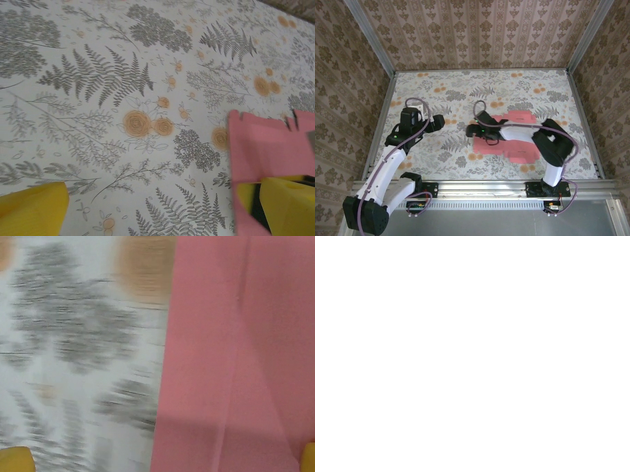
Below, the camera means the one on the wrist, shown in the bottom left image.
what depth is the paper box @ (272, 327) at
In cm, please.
9.3 cm

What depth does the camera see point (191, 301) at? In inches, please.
4.2 in

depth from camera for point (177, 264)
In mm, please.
110 mm

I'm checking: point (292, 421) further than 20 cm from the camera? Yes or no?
No

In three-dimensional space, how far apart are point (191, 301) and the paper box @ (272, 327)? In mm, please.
32 mm

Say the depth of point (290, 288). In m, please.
0.090 m

